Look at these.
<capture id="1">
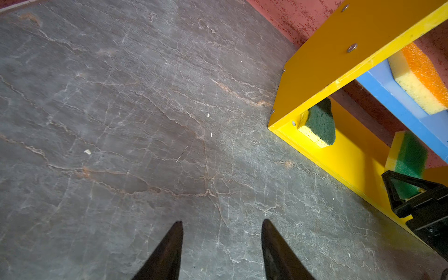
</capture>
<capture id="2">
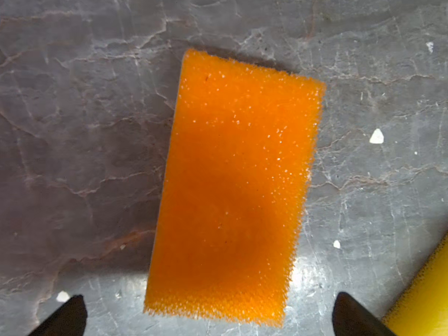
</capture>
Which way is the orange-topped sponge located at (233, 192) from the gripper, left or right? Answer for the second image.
Right.
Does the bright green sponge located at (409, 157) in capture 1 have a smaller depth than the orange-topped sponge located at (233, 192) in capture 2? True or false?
False.
